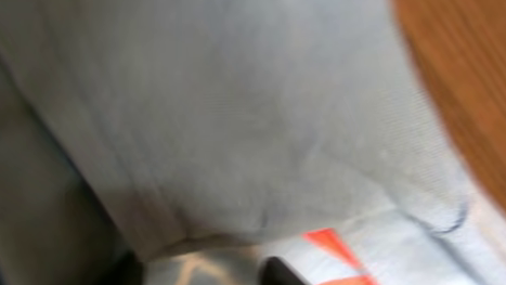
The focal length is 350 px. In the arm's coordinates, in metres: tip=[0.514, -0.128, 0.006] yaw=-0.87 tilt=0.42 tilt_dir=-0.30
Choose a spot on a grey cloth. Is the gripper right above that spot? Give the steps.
Grey cloth: at (207, 67)
Where the gripper would land: (194, 258)
Error right in the image ≈ 0.003 m
Error up in the image ≈ 0.054 m
Image right, in the arm's axes = (cos(yaw), sin(yaw)) = (cos(-0.87), sin(-0.87)) = (0.645, -0.764)
Image up, in the arm's axes = (-sin(yaw), cos(yaw)) = (0.764, 0.645)
Move = error right × image right + error up × image up = 0.003 × (0.645, -0.764) + 0.054 × (0.764, 0.645) = (0.043, 0.033) m
New position = tip + move = (0.514, -0.128) + (0.043, 0.033) = (0.557, -0.095) m
Length of the move = √(0.043² + 0.033²) = 0.054 m
Lined up (within 0.02 m)? 0.054 ≥ 0.02, so no
